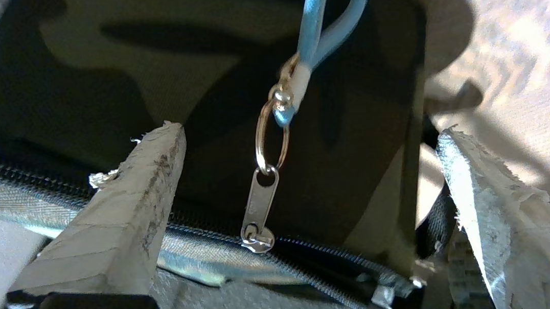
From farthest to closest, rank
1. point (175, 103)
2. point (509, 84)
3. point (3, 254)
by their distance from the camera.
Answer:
point (3, 254)
point (509, 84)
point (175, 103)

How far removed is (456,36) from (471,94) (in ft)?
0.196

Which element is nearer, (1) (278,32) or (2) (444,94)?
(1) (278,32)

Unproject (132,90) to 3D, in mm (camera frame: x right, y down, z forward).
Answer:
(-58, -26, 137)

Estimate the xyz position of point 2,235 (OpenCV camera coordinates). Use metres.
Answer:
(-0.387, 0.115, 0.476)

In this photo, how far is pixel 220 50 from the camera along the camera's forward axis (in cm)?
14.3

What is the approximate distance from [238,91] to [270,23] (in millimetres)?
35

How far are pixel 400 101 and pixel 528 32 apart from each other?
0.107 meters

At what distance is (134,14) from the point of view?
5.68 inches

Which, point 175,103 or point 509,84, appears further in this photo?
point 509,84

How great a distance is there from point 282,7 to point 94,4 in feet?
0.264

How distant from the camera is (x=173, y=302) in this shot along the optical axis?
0.664m

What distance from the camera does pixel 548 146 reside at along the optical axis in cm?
27.6

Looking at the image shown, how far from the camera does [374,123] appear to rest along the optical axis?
157 millimetres

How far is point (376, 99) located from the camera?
0.530 ft

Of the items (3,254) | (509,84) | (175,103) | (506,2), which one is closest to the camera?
(175,103)

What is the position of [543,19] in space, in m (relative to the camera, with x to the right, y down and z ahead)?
(0.157, -0.079, 0.187)

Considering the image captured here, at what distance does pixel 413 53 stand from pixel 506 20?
69 millimetres

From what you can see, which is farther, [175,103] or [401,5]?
[401,5]

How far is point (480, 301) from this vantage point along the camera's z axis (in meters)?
0.366

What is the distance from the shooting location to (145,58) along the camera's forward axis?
5.56 inches

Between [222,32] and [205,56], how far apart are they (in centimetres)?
1.3

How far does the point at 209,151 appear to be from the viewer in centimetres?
12.9
